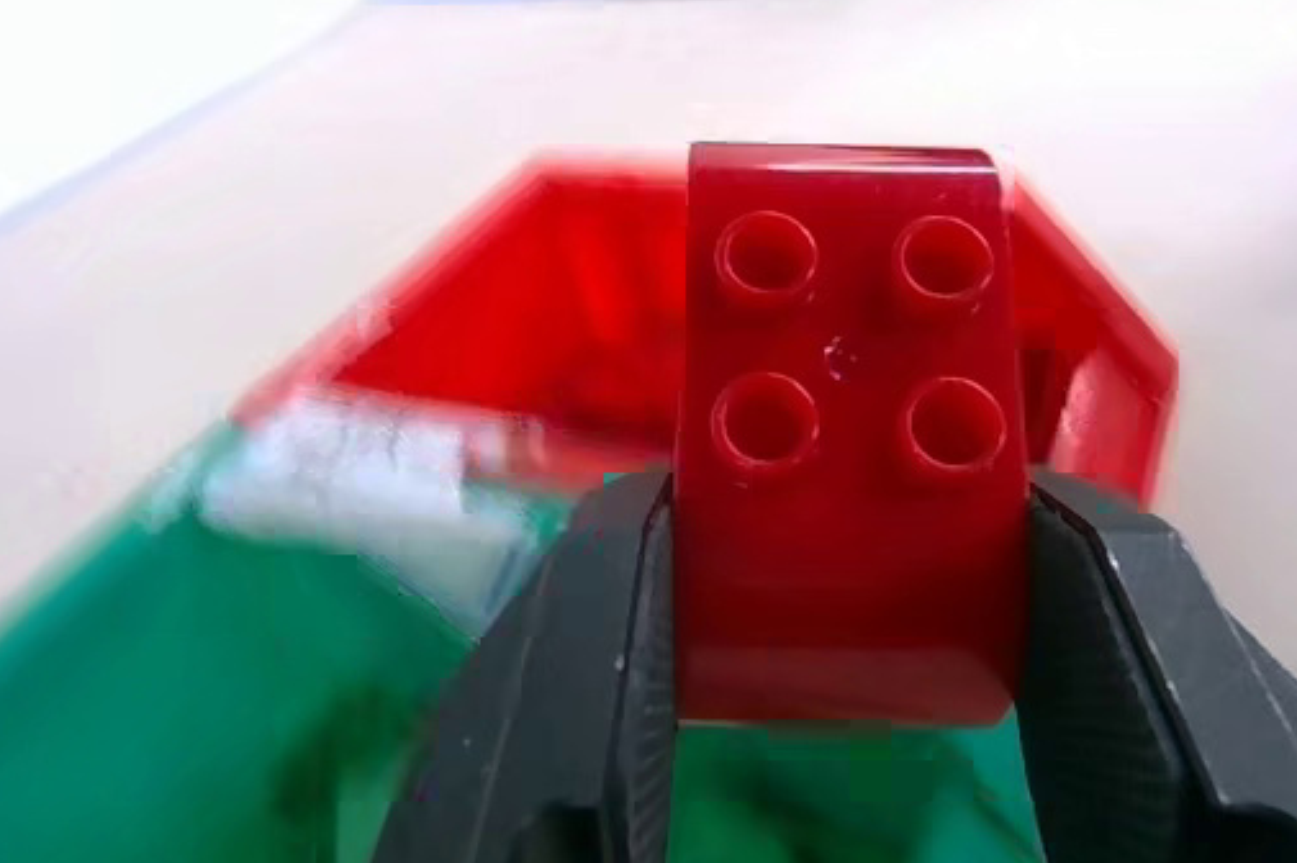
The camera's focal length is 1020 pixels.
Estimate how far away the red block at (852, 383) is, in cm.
9.7
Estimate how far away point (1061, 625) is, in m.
0.079
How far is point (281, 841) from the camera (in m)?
0.196
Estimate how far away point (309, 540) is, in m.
0.197
